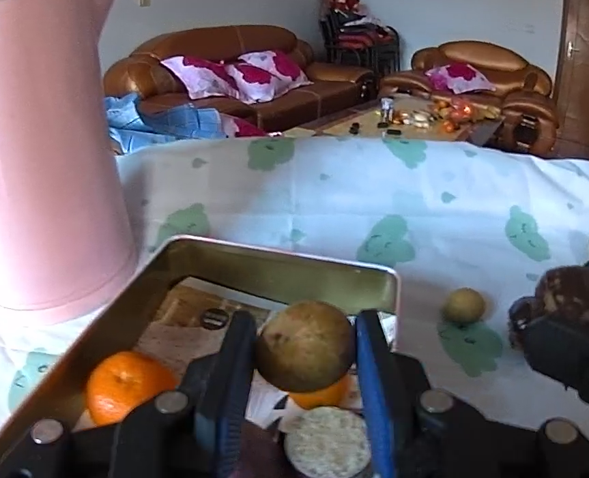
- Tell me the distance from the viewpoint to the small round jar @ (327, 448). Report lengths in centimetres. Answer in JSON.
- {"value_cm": 14.8}
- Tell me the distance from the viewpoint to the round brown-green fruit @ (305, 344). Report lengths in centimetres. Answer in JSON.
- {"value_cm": 10.5}
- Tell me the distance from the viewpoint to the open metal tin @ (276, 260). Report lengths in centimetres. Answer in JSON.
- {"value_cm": 25.7}
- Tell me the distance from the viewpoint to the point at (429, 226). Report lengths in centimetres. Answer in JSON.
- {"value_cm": 36.2}
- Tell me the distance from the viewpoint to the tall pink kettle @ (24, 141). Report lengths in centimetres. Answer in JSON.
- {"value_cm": 20.9}
